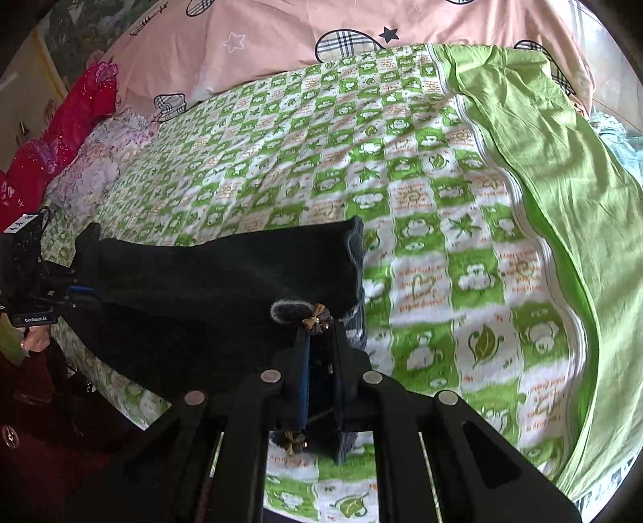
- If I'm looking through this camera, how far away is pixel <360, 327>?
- about 5.8 inches
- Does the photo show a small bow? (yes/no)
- yes
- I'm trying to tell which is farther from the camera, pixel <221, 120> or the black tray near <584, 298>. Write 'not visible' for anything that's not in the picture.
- not visible
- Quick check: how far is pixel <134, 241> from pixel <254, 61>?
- about 19.1 inches
